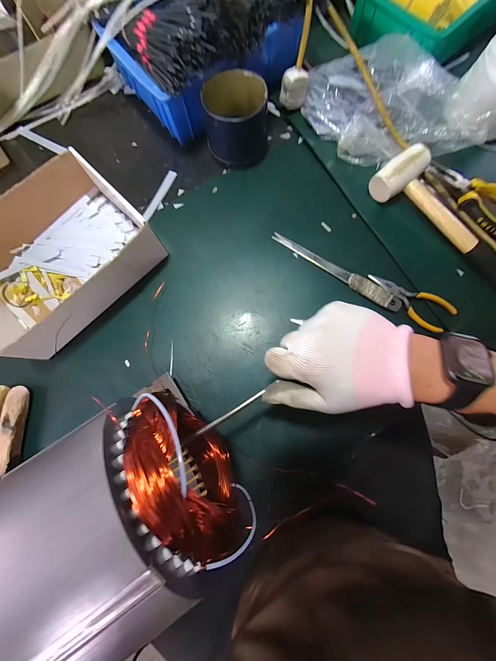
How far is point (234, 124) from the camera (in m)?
0.35
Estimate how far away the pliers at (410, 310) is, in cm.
35.0
